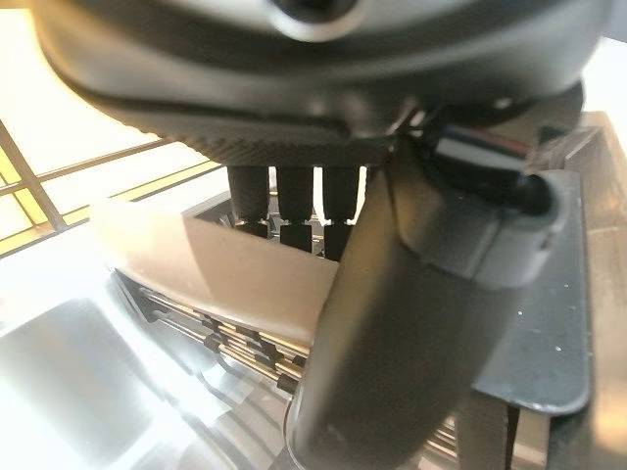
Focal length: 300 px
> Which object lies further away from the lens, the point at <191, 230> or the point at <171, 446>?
The point at <171, 446> is the farther one.
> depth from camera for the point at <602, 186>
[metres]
Looks like 0.136m.
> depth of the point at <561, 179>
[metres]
0.154m, roughly.
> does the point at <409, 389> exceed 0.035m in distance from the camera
Yes.
